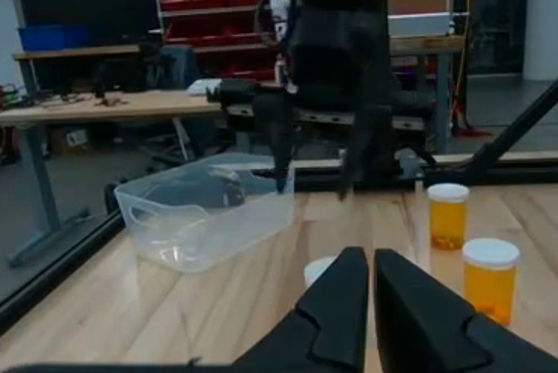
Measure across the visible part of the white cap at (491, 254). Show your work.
True size ≈ 4.5 cm
Edges: (463, 254), (519, 254)
Size in pixels = 519 - 463 = 56 px
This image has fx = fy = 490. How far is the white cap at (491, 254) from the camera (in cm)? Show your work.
Depth = focal length · true size / size in pixels = 490 · 4.5 / 56 = 39.4 cm
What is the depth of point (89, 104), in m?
2.470
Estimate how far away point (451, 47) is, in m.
2.255
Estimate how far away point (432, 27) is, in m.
2.453
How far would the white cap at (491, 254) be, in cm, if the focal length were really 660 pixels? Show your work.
Depth = focal length · true size / size in pixels = 660 · 4.5 / 56 = 53.0 cm
